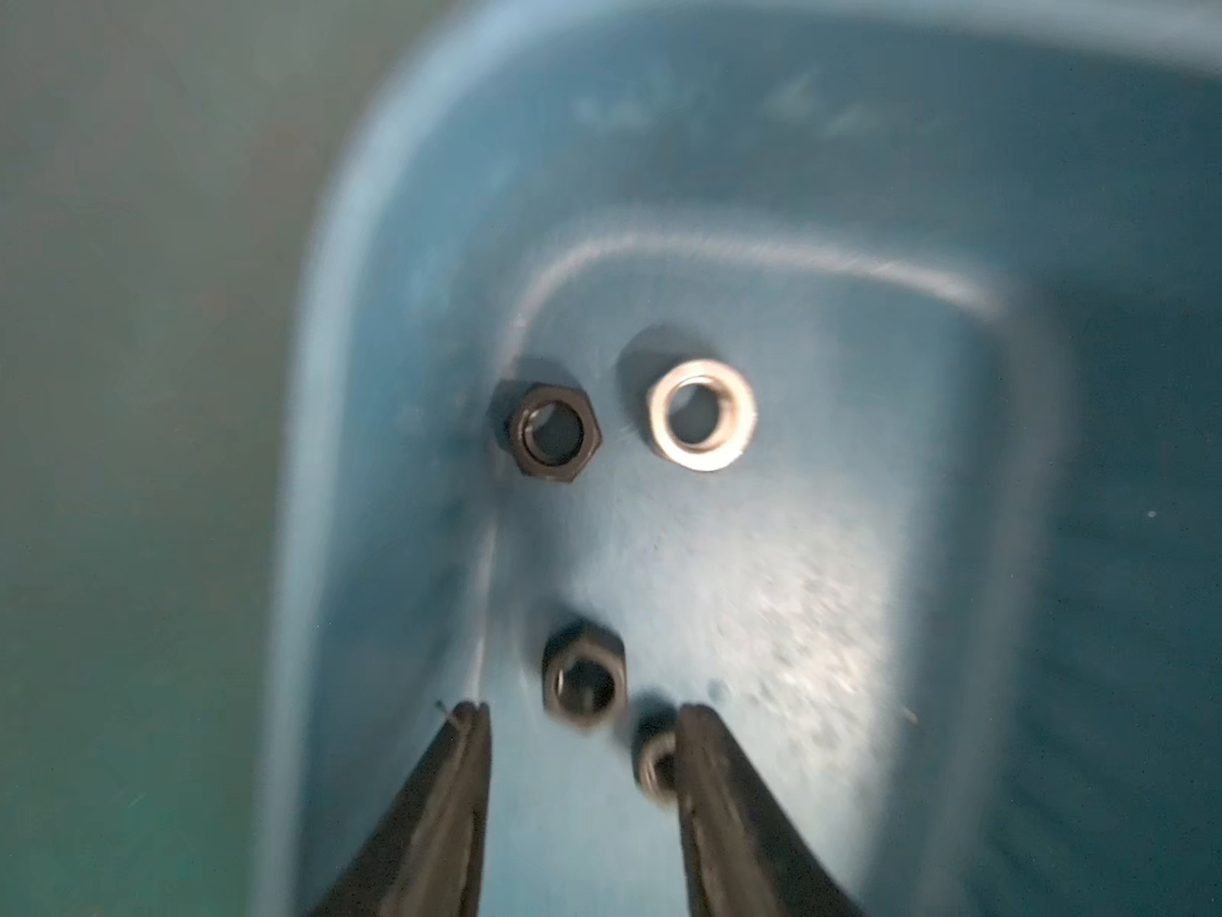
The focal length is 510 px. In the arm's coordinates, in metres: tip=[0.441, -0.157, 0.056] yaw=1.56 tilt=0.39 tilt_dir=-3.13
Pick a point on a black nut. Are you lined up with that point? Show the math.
Black nut: pixel (585, 687)
Spot straight below the gripper: (586, 654)
Error right in the picture ≈ 0.000 m
Error up in the picture ≈ -0.009 m
Picture right, in the arm's axes = (cos(yaw), sin(yaw)) = (cos(1.56), sin(1.56)) = (0.011, 1.000)
Picture up, in the arm's axes = (-sin(yaw), cos(yaw)) = (-1.000, 0.011)
Move = error right · picture right + error up · picture up = 0.000 · (0.011, 1.000) + (-0.009) · (-1.000, 0.011) = (0.009, 0.000) m
Goal = tip + move = (0.441, -0.157) + (0.009, 0.000) = (0.450, -0.157) m
Length of the move = √(0.009² + 0.000²) = 0.009 m
Lined up (within 0.02 m)? 0.009 < 0.02, so yes
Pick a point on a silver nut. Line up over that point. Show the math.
Silver nut: pixel (703, 413)
Spot straight below the gripper: (586, 654)
Error right in the picture ≈ 0.028 m
Error up in the picture ≈ 0.054 m
Picture right, in the arm's axes = (cos(yaw), sin(yaw)) = (cos(1.56), sin(1.56)) = (0.011, 1.000)
Picture up, in the arm's axes = (-sin(yaw), cos(yaw)) = (-1.000, 0.011)
Move = error right · picture right + error up · picture up = 0.028 · (0.011, 1.000) + 0.054 · (-1.000, 0.011) = (-0.054, 0.029) m
Goal = tip + move = (0.441, -0.157) + (-0.054, 0.029) = (0.387, -0.128) m
Length of the move = √((-0.054)² + 0.029²) = 0.061 m
Lined up to begin with (within 0.02 m)? 0.061 ≥ 0.02, so no
